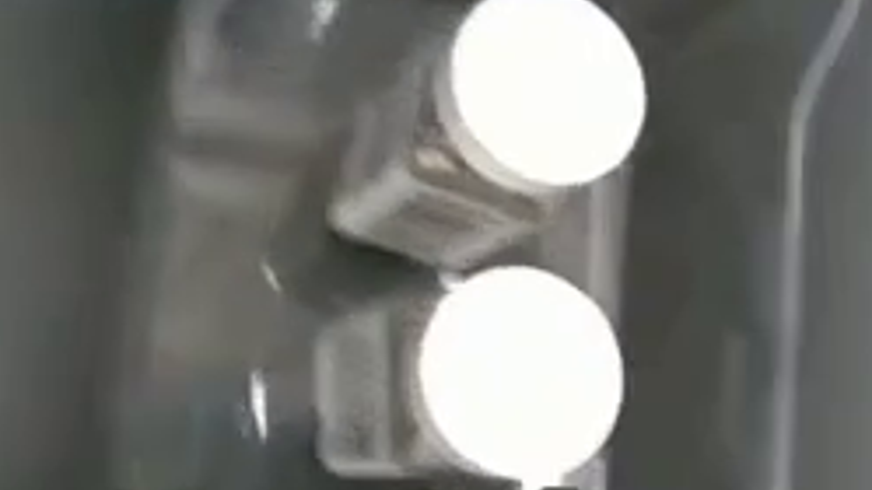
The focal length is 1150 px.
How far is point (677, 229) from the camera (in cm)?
37.3
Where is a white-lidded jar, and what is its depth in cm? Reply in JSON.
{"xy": [506, 120], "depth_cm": 25.3}
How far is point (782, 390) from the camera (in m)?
0.40
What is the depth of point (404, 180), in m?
0.29
